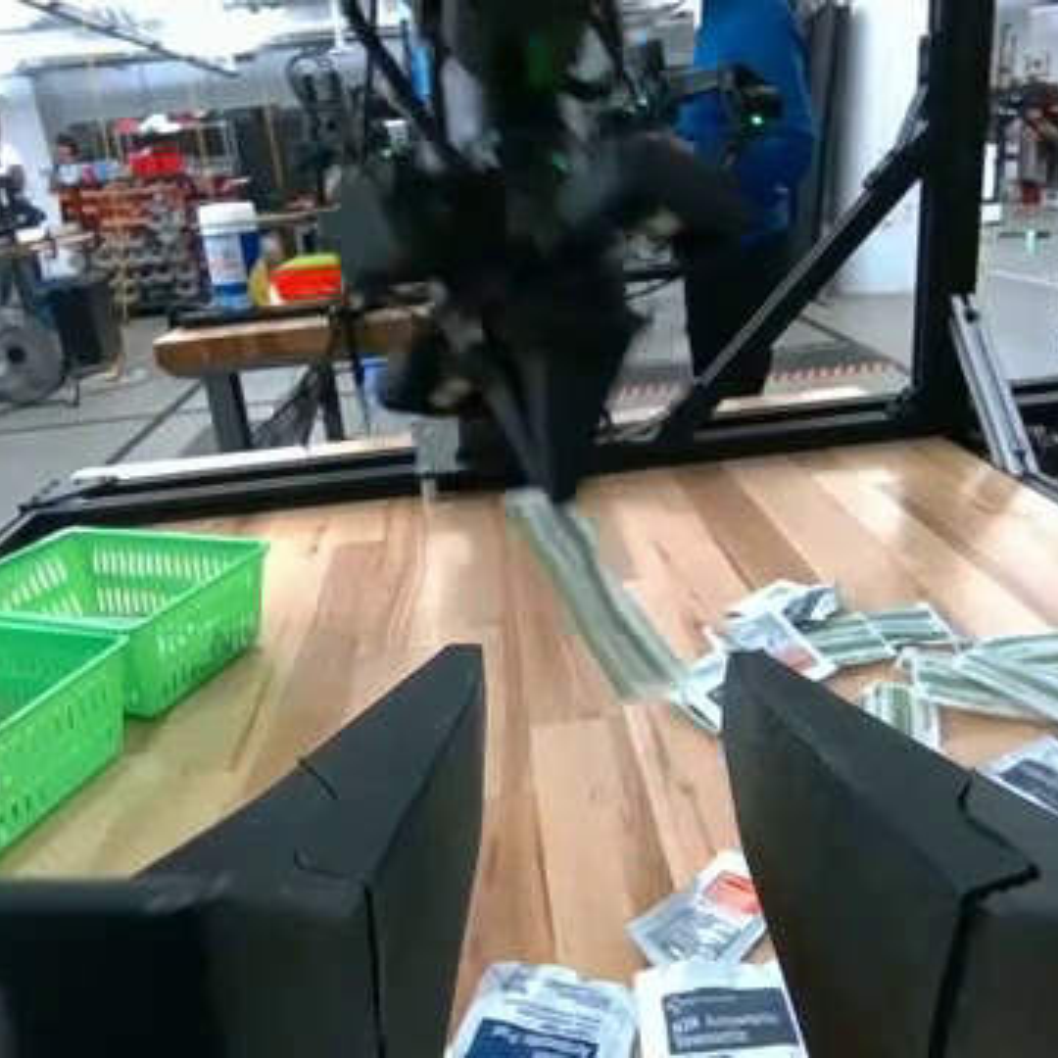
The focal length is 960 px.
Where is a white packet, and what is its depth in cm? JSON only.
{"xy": [559, 1015], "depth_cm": 29.0}
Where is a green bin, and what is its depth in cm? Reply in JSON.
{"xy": [107, 583], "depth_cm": 58.5}
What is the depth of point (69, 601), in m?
0.577
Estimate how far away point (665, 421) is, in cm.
77.1
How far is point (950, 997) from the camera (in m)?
0.062
